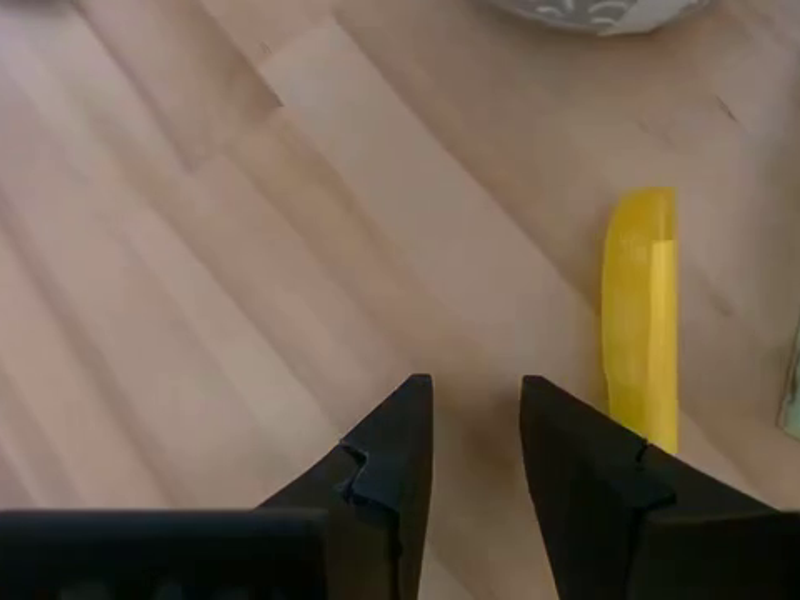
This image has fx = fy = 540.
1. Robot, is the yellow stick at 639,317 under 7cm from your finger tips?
yes
